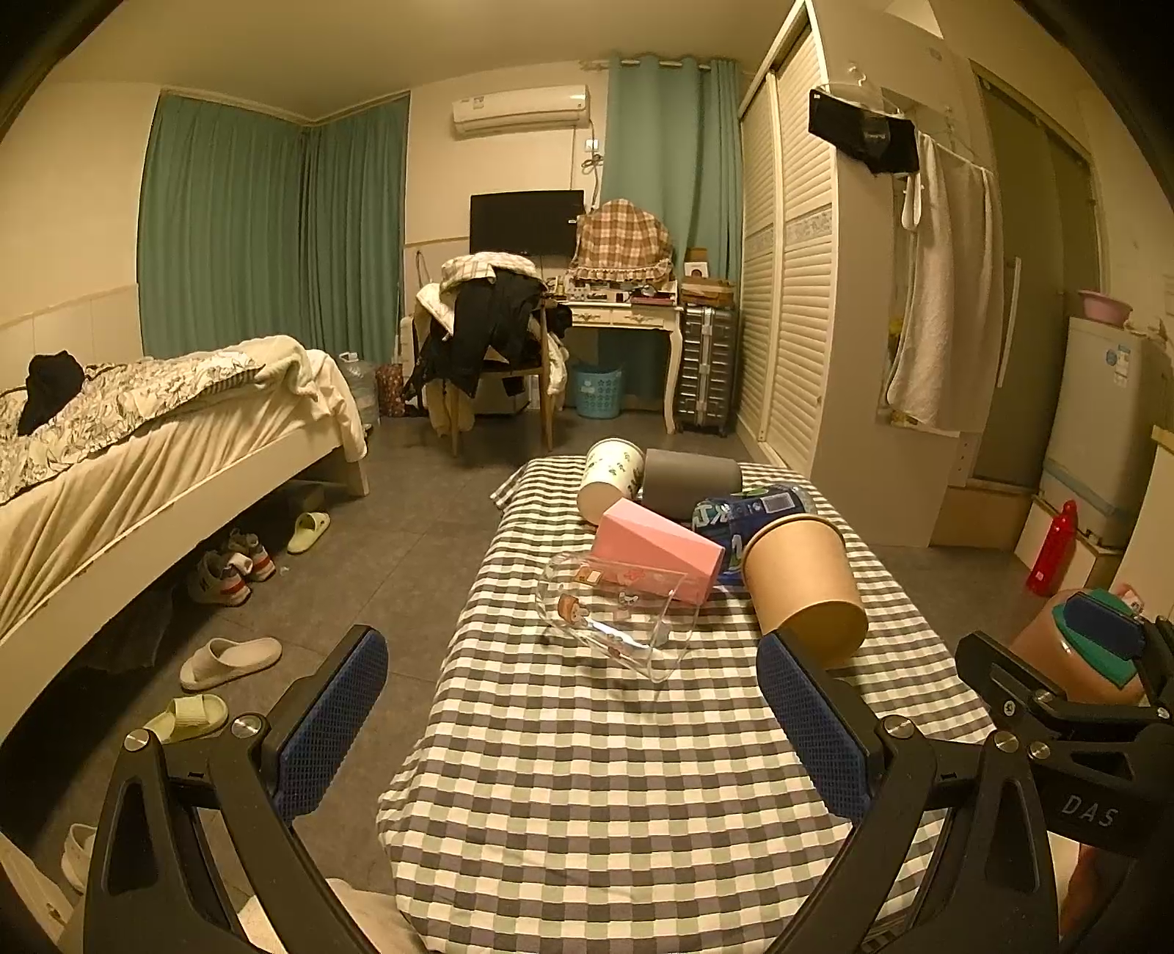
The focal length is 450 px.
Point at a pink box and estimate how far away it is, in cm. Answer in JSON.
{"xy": [633, 534], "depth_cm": 34.2}
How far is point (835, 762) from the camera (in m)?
0.06
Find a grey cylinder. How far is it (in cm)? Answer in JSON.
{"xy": [679, 478], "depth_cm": 44.0}
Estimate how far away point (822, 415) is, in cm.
122.6
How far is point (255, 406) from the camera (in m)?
1.06
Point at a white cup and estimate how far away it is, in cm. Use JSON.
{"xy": [613, 472], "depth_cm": 44.5}
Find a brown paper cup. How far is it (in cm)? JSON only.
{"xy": [797, 571], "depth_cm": 26.4}
